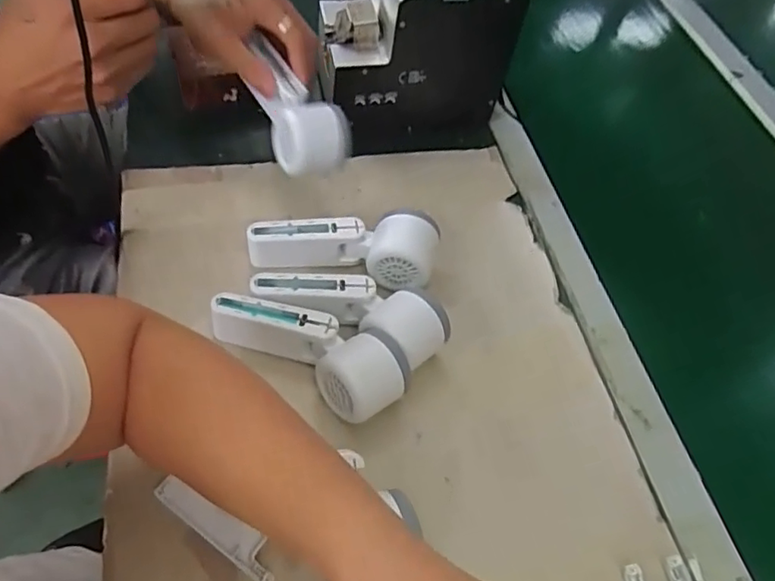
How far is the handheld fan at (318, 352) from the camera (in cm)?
46.4
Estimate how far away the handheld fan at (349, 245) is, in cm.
51.8
